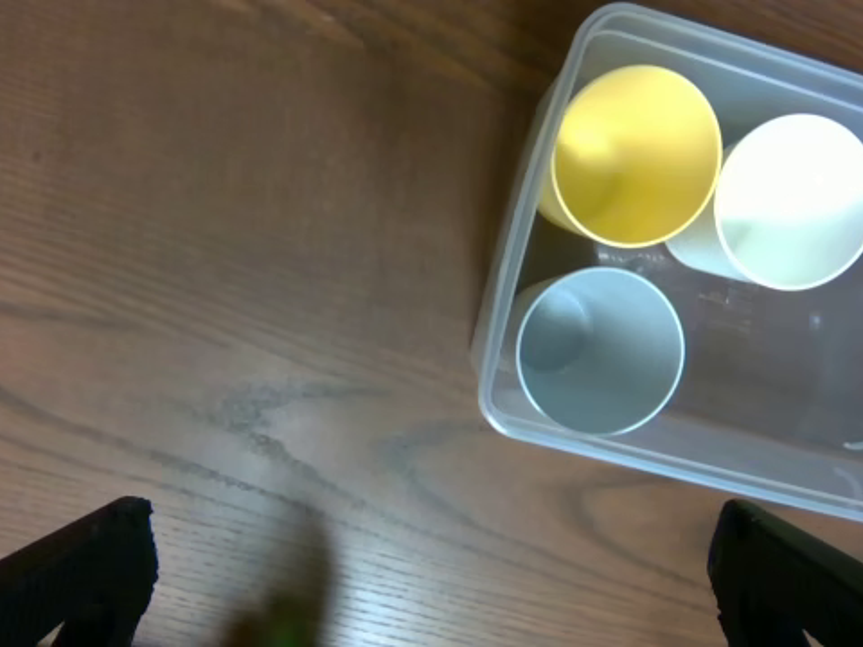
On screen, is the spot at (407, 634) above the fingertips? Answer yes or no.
No.
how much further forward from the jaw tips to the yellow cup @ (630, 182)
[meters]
0.259m forward.
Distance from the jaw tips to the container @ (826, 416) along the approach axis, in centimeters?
The container @ (826, 416): 23.3cm.
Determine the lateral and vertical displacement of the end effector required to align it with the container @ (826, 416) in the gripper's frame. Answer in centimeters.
Move the gripper 25.3cm right and 14.1cm down.
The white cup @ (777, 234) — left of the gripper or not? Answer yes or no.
No
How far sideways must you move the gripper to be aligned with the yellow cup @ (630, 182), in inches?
Should be 4.5in right.
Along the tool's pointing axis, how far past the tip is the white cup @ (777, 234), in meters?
0.196m more.
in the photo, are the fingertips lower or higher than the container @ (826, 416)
The fingertips are lower in the photo.
